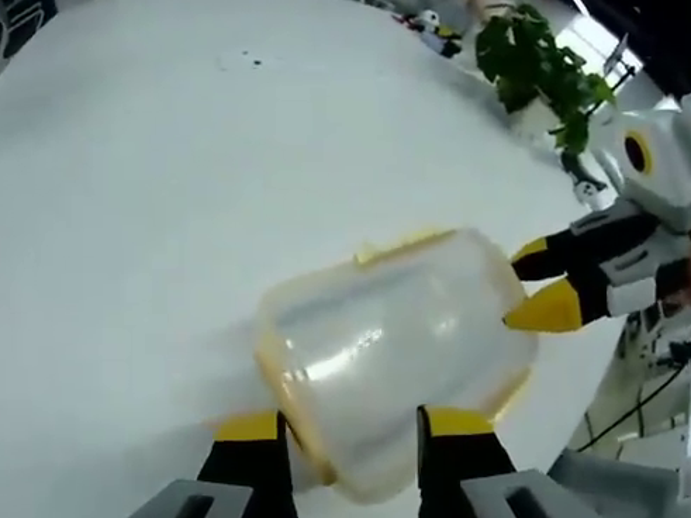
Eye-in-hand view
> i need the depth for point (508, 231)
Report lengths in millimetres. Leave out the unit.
350
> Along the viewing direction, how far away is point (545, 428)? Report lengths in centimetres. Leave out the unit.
23.3
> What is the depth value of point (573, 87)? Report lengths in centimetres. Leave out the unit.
40.6
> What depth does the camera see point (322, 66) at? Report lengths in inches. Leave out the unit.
14.7
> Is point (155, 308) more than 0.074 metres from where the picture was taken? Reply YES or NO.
YES.
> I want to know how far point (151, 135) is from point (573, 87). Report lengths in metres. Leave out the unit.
0.719
